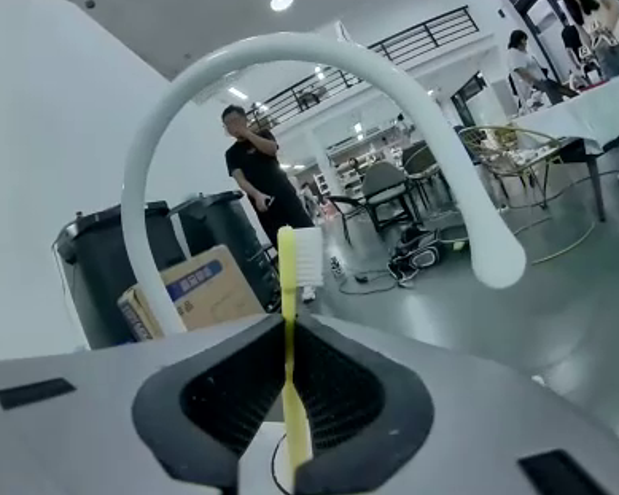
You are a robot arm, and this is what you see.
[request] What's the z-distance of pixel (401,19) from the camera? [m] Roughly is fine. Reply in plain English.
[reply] Seen from the camera, pixel (401,19) lies at a depth of 4.30 meters.
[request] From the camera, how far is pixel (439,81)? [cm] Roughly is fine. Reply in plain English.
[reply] The distance between the lens and pixel (439,81) is 531 centimeters.
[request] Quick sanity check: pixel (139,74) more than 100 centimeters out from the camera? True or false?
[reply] true
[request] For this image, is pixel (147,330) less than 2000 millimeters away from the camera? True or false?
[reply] true
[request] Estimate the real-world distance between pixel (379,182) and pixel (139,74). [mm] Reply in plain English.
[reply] Measured in 3D, the distance from pixel (379,182) to pixel (139,74) is 2919 millimeters.
